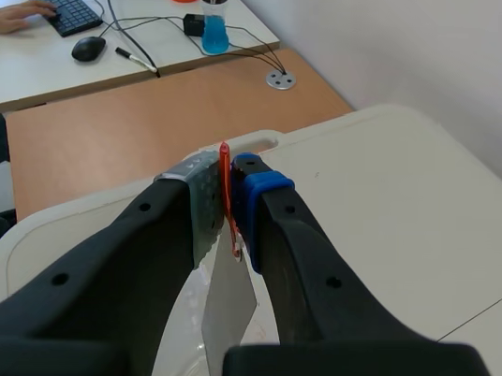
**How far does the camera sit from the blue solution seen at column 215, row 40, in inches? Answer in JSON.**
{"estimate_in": 36.8}

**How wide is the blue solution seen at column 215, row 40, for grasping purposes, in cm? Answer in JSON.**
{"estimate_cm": 5.9}

